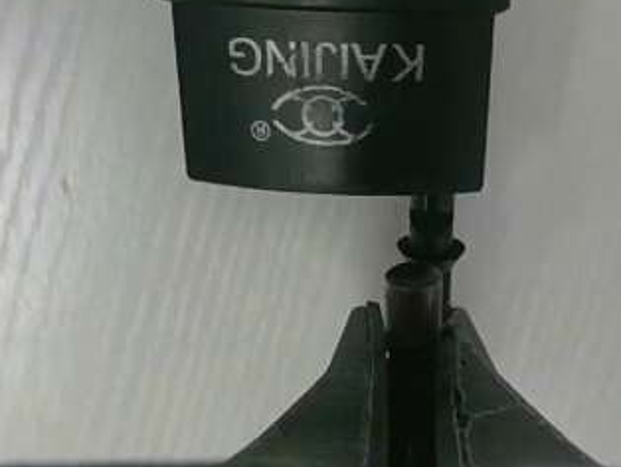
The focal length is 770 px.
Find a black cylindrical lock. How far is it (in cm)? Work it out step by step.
Position in the image: (333, 14)
Edges: (175, 35), (491, 51)
Size in pixels = √((491 − 175)² + (51 − 35)²) = 316 px
Actual size ≈ 4.8 cm
Depth = focal length × actual size ÷ size in pixels = 770 × 4.8 ÷ 316 = 11.7 cm
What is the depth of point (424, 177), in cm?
12.4
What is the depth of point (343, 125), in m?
0.118
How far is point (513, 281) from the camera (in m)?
0.170
